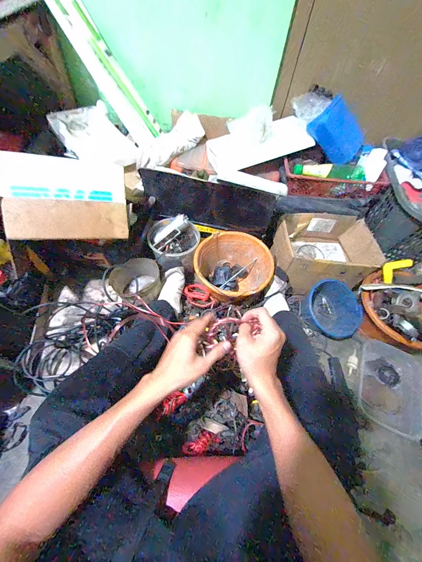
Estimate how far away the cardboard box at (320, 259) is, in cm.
84.1
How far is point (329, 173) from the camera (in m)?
0.774
